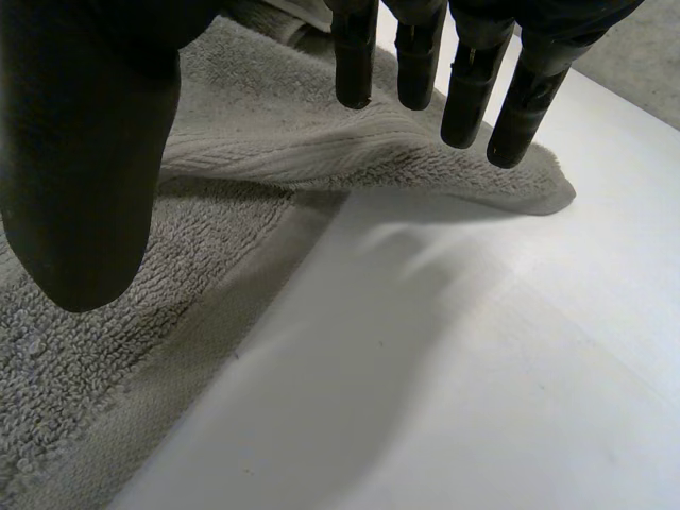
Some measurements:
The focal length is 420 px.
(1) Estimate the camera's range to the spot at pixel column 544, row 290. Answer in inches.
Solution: 8.7
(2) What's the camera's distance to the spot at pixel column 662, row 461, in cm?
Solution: 17.0
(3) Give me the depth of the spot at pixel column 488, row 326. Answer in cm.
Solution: 18.8
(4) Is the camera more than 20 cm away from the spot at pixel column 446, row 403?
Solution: Nope.
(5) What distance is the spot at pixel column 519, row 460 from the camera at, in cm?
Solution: 14.9
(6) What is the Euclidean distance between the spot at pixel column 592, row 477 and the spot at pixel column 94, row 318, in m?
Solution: 0.183
